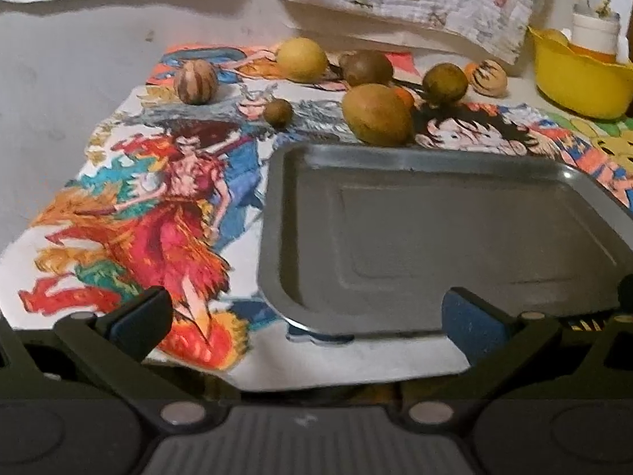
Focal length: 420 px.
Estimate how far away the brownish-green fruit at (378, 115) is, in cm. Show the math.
Physical size ≈ 6.0 cm
Endpoints: (343, 115), (410, 115)
Size in the image = 410 − 343 = 67 px
Distance = focal length × physical size ÷ size in the image = 420 × 6.0 ÷ 67 = 37.6 cm
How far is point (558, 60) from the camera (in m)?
0.510
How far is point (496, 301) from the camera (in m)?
0.227
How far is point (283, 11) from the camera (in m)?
0.576
